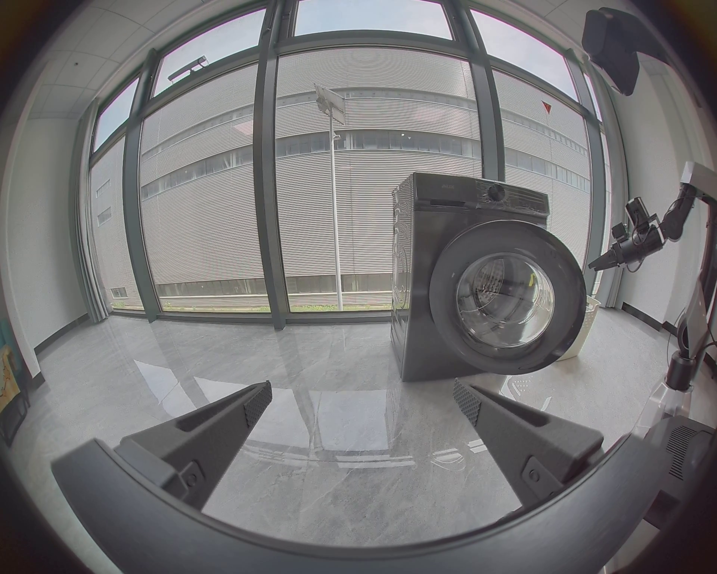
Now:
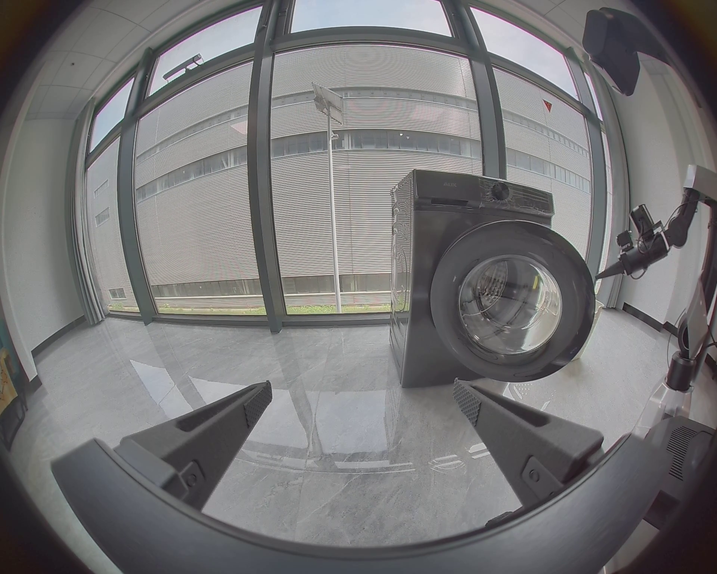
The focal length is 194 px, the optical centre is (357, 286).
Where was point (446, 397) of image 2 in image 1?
[445, 391]
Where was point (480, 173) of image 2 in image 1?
[479, 173]
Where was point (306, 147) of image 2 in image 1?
[308, 147]
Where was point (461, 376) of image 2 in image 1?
[460, 373]
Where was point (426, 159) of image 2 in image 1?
[427, 159]
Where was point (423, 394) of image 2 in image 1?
[422, 388]
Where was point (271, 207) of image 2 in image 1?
[276, 206]
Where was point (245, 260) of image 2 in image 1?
[247, 259]
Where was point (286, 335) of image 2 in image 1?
[290, 331]
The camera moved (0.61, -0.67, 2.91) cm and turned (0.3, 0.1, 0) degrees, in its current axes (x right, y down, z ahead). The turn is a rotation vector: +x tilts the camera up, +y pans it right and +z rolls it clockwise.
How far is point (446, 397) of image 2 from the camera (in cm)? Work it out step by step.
Same point in image 1: (445, 391)
Lens distortion: too large to triangulate
Depth ≈ 70.7 cm
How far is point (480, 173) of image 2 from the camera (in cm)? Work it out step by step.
Same point in image 1: (479, 173)
Lens distortion: too large to triangulate
Depth ≈ 105.8 cm
